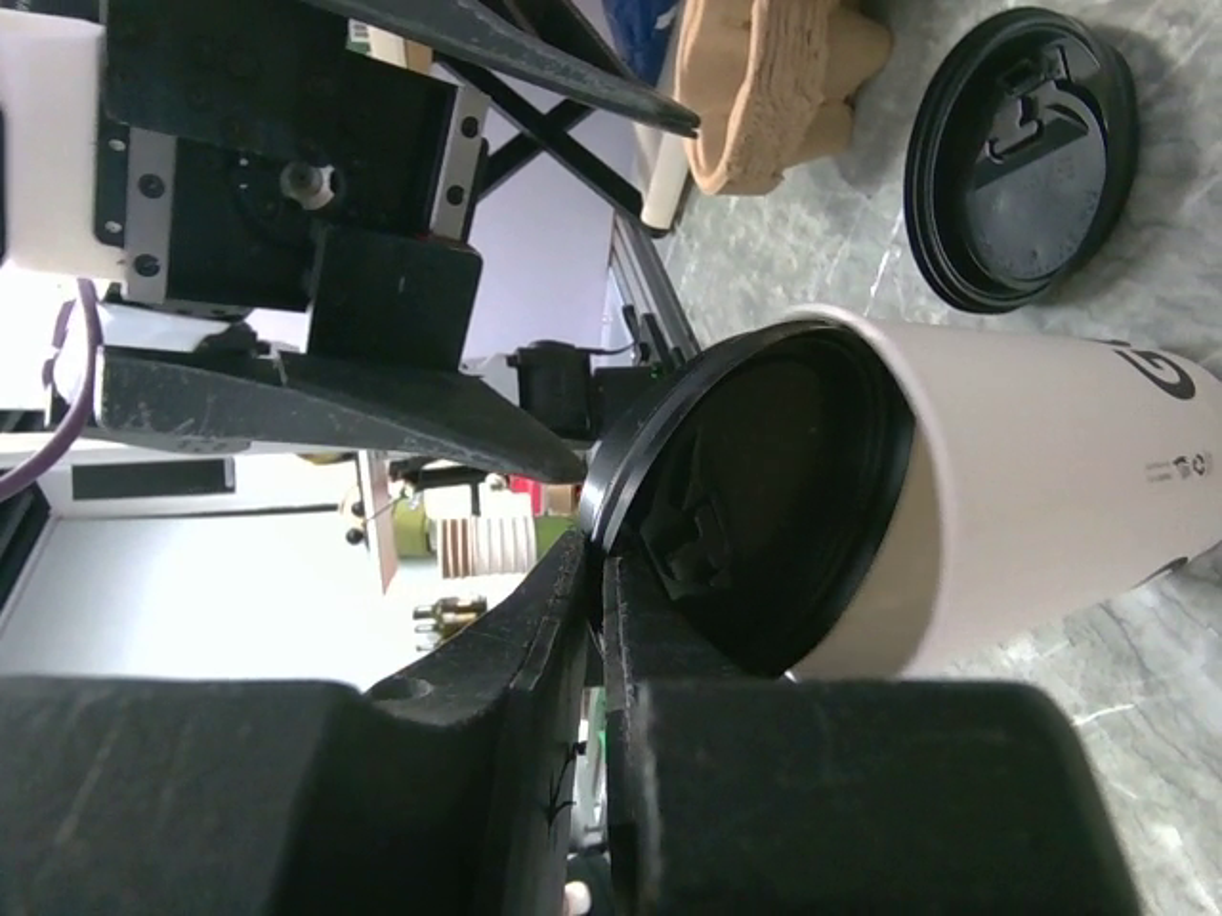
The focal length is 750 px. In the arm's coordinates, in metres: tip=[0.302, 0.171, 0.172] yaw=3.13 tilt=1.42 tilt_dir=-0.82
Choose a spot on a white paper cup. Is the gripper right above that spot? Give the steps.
White paper cup: pixel (1062, 481)
Where the gripper would land: (929, 532)
Gap right in the picture: about 0.016 m
Gap up in the picture: about 0.012 m
Picture right, in the arm's axes = (cos(yaw), sin(yaw)) = (cos(3.13), sin(3.13)) = (-1.000, 0.012)
Picture up, in the arm's axes = (-sin(yaw), cos(yaw)) = (-0.012, -1.000)
Move = gap right * picture right + gap up * picture up = 0.016 * (-1.000, 0.012) + 0.012 * (-0.012, -1.000) = (-0.016, -0.012) m
Goal = tip + move = (0.302, 0.171) + (-0.016, -0.012) = (0.286, 0.159) m
Length of the move = sqrt((-0.016)^2 + (-0.012)^2) = 0.02000 m
Lined up (within 0.02 m)? 0.02000 >= 0.02, so no
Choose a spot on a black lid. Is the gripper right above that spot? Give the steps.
Black lid: pixel (1024, 132)
Where the gripper would land: (929, 532)
Gap right in the picture: about -0.072 m, ignoring height (the point only appears right of the landing spot because of the viewpoint)
Gap up in the picture: about 0.115 m
Picture right, in the arm's axes = (cos(yaw), sin(yaw)) = (cos(3.13), sin(3.13)) = (-1.000, 0.012)
Picture up, in the arm's axes = (-sin(yaw), cos(yaw)) = (-0.012, -1.000)
Move = gap right * picture right + gap up * picture up = -0.072 * (-1.000, 0.012) + 0.115 * (-0.012, -1.000) = (0.071, -0.116) m
Goal = tip + move = (0.302, 0.171) + (0.071, -0.116) = (0.373, 0.055) m
Length of the move = sqrt(0.071^2 + (-0.116)^2) = 0.136 m
Lined up (within 0.02 m)? 0.136 >= 0.02, so no
